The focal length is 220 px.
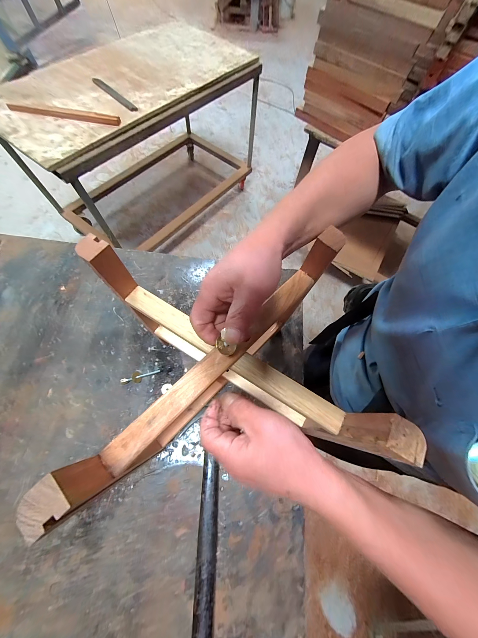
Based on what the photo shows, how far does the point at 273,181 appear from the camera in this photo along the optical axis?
173.7 centimetres

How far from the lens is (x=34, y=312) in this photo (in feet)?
1.766

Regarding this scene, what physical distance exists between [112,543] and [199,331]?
0.455 meters

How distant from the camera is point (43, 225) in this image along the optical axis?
146.7cm

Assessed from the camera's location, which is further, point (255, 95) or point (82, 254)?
point (255, 95)

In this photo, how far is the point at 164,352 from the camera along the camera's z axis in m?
0.526

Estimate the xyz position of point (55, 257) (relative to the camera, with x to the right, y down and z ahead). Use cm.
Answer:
(-50.9, -17.1, 60.2)

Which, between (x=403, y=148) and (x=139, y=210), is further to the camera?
(x=139, y=210)

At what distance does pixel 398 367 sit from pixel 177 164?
1.993 meters

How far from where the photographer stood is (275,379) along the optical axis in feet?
0.919

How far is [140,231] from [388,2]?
1.445m

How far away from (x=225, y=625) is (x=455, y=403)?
50.7 cm

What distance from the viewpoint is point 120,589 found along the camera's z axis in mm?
363

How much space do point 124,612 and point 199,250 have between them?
1.477 metres

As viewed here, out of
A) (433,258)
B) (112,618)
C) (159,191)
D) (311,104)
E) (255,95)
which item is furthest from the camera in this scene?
(159,191)

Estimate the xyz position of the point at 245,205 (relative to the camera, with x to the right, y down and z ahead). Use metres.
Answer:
(0.047, -0.855, 1.633)

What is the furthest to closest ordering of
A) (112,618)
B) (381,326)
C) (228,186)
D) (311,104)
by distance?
(228,186) → (311,104) → (112,618) → (381,326)

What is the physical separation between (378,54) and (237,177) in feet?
3.205

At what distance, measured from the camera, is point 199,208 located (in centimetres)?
137.2

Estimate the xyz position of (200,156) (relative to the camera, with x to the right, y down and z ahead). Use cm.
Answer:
(-29.9, -124.9, 166.5)

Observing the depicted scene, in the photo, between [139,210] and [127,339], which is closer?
[127,339]

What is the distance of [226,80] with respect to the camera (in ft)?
3.332

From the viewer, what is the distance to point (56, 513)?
0.496 ft
